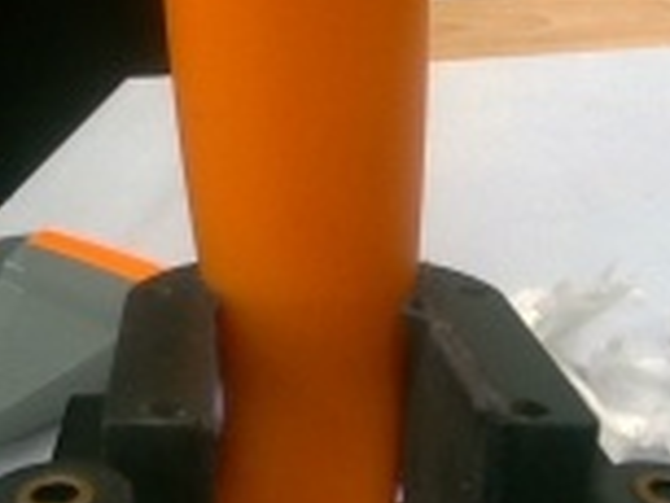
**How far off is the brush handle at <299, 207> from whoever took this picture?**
About 90 mm

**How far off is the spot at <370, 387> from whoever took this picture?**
About 97 mm

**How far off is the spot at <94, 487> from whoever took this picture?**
About 70 mm

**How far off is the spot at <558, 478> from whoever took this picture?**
About 77 mm

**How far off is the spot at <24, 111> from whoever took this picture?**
About 1206 mm

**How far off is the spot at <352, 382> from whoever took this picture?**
About 96 mm

